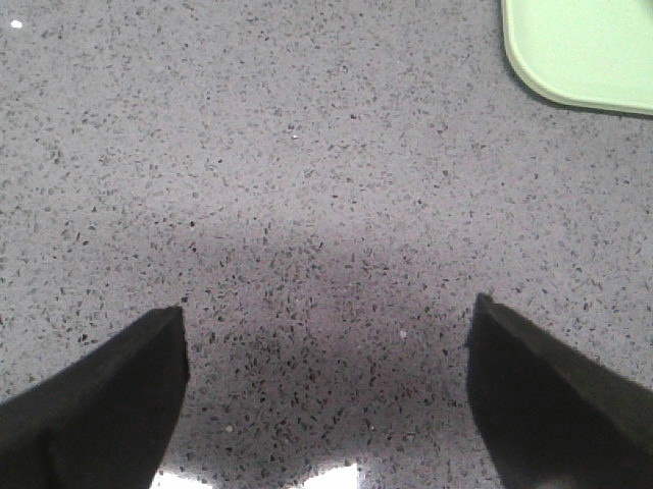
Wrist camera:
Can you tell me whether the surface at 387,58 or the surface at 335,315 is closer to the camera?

The surface at 335,315

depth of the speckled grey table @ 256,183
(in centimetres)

~22.8 centimetres

